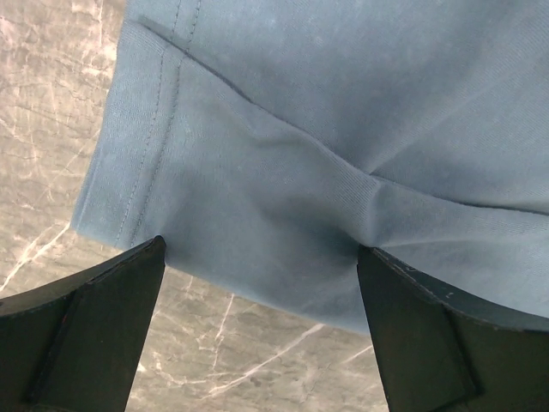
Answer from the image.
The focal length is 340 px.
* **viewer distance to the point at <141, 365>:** 20.3 cm
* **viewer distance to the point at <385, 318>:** 11.2 cm
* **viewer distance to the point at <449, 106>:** 12.4 cm
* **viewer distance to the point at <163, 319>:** 18.4 cm
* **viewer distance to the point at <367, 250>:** 13.6 cm
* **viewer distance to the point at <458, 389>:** 6.9 cm
